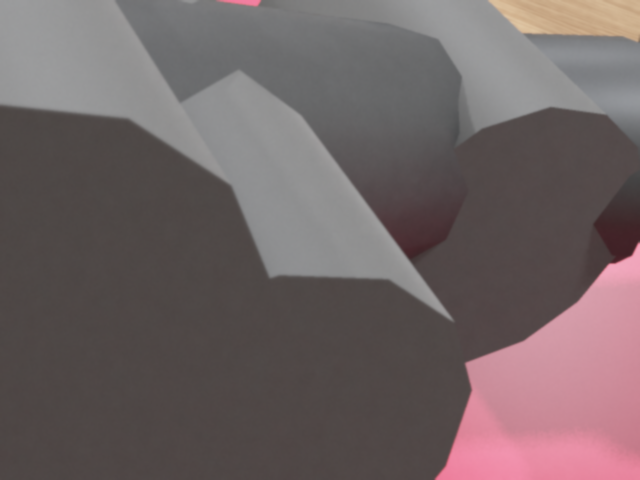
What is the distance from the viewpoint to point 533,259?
1.375 ft

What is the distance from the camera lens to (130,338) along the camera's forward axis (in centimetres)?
21.2

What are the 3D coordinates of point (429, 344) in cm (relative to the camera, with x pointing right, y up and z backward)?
(2.1, -2.0, -24.8)

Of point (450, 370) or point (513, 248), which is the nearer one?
point (450, 370)

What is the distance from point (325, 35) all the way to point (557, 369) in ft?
0.804

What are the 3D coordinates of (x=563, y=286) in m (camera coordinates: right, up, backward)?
(0.082, -0.016, -0.435)

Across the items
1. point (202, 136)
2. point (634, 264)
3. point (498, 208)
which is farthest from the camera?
point (634, 264)

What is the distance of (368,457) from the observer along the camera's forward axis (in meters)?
0.263

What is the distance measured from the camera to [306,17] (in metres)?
0.348

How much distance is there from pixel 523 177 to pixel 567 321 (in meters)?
0.175

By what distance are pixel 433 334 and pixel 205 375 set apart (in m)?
0.047

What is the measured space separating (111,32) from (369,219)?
0.070 m

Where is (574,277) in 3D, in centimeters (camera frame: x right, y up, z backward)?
(8.6, -1.3, -43.5)

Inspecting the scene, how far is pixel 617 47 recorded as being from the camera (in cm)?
43.0

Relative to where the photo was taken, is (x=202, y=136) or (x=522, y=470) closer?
(x=202, y=136)

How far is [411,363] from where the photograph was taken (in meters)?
0.249

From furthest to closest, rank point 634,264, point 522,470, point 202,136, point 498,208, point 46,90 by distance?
point 634,264 > point 522,470 > point 498,208 > point 202,136 > point 46,90

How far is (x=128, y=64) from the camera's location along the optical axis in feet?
0.689

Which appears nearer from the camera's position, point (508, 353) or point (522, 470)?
point (522, 470)

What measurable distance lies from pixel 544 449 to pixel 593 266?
0.323ft

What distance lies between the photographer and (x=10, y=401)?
0.210 metres

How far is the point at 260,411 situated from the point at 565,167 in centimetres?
18.8

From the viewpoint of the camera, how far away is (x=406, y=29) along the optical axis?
0.407 meters
